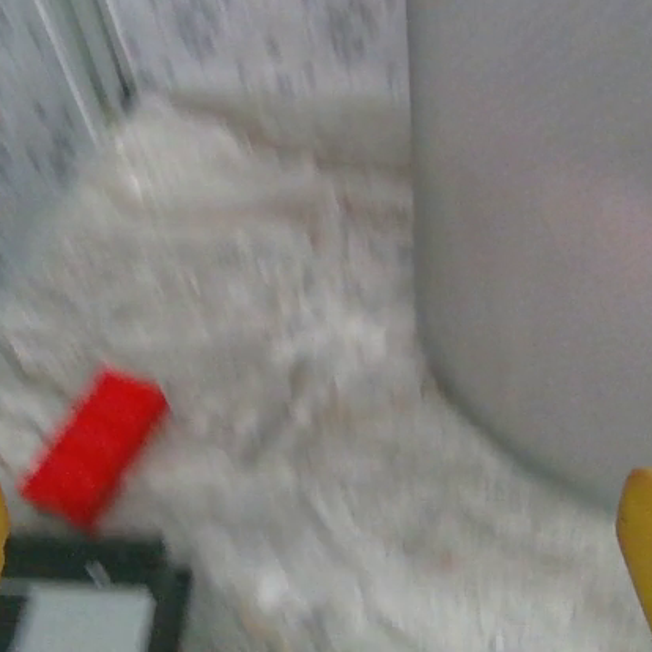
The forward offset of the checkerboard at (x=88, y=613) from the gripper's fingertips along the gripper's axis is 5.9 centimeters.
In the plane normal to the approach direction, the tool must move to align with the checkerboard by 6.9 centimeters left and 10.9 centimeters down.
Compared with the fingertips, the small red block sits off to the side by 8.7 centimeters left.
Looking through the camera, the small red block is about 25.5 centimeters away.
